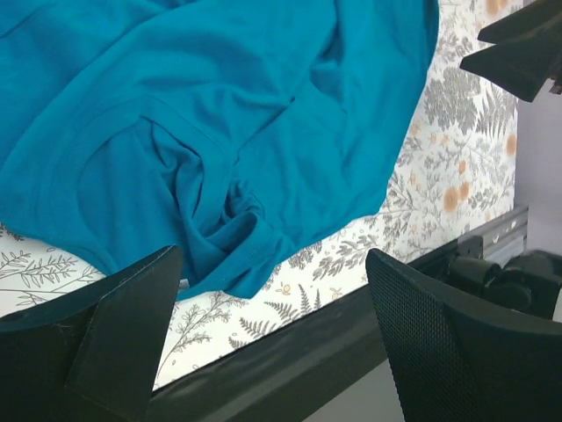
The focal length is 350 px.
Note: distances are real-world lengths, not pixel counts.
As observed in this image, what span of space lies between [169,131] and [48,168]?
8.1 cm

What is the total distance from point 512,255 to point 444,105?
0.388m

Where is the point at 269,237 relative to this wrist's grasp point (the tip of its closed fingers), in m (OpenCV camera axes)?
(-0.003, 0.002, 0.145)

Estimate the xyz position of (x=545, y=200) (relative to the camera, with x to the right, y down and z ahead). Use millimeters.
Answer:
(519, -25, 650)

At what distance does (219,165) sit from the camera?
263 mm

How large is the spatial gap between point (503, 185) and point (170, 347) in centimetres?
62.2

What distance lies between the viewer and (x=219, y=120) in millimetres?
274

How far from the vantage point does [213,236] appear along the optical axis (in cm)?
27.2

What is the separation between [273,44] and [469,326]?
0.900ft

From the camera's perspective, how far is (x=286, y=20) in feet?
0.959

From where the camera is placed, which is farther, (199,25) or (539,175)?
(539,175)

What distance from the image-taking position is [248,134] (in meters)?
0.292

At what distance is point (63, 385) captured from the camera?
0.070 meters

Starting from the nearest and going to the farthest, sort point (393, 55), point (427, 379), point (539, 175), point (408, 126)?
1. point (427, 379)
2. point (393, 55)
3. point (408, 126)
4. point (539, 175)

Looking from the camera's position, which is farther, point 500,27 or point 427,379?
point 500,27

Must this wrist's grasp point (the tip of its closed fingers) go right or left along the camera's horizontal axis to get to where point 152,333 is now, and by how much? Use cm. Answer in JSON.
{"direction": "left", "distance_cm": 4.1}

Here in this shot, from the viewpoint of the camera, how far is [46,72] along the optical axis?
0.682 feet

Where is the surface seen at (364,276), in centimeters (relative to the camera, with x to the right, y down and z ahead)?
(11.0, 7.5, 41.6)

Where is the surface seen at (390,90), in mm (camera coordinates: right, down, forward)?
(133, -141, 394)

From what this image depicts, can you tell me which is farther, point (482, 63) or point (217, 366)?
point (482, 63)

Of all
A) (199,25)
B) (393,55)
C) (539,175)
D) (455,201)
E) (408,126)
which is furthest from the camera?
(539,175)

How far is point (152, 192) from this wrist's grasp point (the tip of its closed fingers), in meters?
0.138

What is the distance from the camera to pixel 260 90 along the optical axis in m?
0.277

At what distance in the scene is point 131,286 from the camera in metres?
0.102

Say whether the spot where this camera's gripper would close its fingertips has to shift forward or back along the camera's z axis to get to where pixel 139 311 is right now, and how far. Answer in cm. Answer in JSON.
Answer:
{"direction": "back", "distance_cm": 4.2}

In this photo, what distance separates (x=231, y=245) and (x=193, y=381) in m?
0.126

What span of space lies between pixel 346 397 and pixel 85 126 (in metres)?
0.408
